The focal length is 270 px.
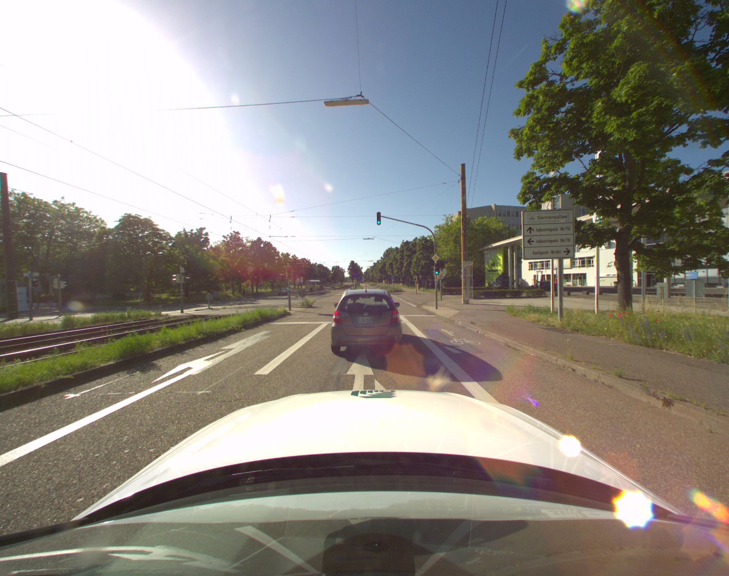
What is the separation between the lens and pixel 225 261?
1878 inches

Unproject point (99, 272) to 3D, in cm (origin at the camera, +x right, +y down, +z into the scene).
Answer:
(-3503, -184, 3541)

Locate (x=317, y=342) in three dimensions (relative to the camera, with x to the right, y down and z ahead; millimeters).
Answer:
(-1455, 1562, 7660)

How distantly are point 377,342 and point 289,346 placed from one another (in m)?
2.65

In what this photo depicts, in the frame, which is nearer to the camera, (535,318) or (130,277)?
(535,318)

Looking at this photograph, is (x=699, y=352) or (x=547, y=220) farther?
(x=547, y=220)

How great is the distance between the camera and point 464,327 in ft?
34.5

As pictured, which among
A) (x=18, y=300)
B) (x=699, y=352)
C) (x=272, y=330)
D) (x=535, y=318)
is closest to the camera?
(x=699, y=352)

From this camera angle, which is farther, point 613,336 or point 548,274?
point 548,274

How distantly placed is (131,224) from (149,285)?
8.74 m

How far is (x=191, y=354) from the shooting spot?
21.6 feet

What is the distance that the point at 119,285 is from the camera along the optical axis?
3700 cm

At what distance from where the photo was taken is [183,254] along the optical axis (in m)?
42.4

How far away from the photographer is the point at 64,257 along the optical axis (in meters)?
50.1

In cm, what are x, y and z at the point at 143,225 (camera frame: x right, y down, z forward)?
(-3259, -870, 3926)

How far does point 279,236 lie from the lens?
70.8 ft

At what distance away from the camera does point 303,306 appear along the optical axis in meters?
21.8

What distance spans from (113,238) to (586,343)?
50.1 meters

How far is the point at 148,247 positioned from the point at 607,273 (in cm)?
8380

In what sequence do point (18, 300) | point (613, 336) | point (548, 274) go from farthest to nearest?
point (548, 274) > point (18, 300) > point (613, 336)

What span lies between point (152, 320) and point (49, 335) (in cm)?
472

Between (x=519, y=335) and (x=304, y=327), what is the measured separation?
742cm

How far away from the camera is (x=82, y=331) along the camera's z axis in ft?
36.9
